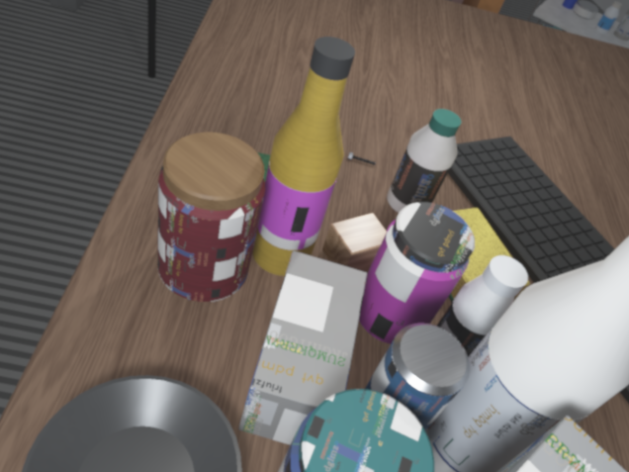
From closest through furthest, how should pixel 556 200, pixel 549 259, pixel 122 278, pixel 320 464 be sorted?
pixel 320 464
pixel 122 278
pixel 549 259
pixel 556 200

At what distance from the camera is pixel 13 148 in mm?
1762

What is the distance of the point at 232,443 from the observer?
415mm

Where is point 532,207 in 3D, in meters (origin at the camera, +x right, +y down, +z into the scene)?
(0.262, -0.035, 0.682)

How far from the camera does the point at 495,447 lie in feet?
1.24

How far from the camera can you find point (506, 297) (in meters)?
0.43

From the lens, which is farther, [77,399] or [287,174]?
[287,174]

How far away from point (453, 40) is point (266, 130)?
447 millimetres

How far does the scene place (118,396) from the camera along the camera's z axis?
0.43 meters

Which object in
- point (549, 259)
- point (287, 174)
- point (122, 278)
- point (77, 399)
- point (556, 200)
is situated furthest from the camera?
point (556, 200)

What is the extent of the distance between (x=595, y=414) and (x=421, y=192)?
0.898 feet

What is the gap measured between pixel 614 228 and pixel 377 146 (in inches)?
12.45

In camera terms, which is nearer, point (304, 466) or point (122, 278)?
point (304, 466)

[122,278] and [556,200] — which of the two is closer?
[122,278]

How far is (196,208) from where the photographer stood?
42.9 cm

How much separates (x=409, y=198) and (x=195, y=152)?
10.76 inches

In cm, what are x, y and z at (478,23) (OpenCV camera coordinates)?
(29.7, -38.6, 103.2)

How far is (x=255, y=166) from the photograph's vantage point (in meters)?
0.45

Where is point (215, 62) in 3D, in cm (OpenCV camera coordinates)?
(-13.5, -23.5, 77.2)

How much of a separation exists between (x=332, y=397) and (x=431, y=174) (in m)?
0.32

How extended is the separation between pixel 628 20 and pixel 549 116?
151.0 cm

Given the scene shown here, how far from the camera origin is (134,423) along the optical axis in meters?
0.43

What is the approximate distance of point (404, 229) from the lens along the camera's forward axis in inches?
17.82
